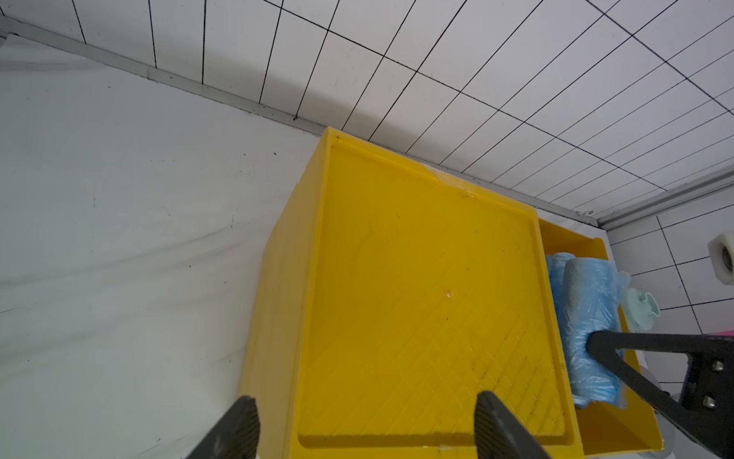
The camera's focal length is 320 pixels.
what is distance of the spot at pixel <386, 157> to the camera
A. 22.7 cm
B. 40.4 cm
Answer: A
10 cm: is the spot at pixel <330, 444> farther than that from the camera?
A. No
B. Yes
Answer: B
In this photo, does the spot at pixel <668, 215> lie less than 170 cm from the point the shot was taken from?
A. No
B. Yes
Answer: B
